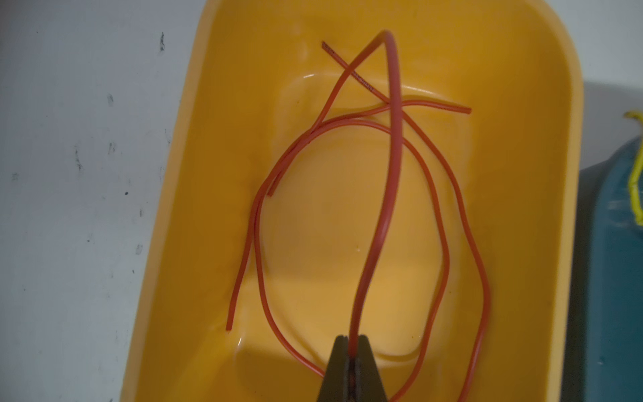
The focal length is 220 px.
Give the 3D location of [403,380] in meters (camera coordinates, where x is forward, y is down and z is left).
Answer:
(0.157, 0.105, -0.040)

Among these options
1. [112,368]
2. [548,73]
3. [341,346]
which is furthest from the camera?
[112,368]

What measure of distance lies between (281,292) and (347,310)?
47 mm

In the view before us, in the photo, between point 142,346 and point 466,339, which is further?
point 466,339

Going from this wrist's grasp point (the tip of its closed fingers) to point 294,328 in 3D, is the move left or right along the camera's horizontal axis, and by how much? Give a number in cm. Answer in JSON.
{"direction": "left", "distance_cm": 3.4}

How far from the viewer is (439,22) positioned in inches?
5.01

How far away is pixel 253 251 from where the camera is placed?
0.511ft

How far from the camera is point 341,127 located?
6.49 inches

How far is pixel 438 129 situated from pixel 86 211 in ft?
0.846

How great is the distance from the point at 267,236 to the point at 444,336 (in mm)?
143

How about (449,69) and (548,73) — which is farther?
(449,69)

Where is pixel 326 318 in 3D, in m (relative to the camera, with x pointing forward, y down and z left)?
(0.157, 0.065, 0.013)

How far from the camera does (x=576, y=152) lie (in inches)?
4.20

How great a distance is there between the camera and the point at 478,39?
5.06 inches

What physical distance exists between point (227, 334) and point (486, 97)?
0.740 feet

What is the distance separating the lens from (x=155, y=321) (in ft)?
0.301

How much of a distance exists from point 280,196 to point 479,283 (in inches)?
5.86

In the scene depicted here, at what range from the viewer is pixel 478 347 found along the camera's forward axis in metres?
0.143

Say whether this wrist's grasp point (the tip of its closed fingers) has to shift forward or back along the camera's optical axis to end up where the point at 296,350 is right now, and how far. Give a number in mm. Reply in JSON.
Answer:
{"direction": "forward", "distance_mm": 58}

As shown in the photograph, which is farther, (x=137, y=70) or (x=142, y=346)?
(x=137, y=70)

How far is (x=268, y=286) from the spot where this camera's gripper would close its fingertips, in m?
0.080

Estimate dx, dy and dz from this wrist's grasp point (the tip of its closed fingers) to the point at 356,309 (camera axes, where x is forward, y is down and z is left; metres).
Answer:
(0.001, -0.015, -0.006)

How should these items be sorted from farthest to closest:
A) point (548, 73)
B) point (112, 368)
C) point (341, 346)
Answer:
point (112, 368), point (548, 73), point (341, 346)

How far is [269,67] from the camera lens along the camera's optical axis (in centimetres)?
13.8

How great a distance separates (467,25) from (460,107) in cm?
5.1

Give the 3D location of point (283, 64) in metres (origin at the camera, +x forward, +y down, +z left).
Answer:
(0.147, -0.095, 0.040)

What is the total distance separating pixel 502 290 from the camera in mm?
136
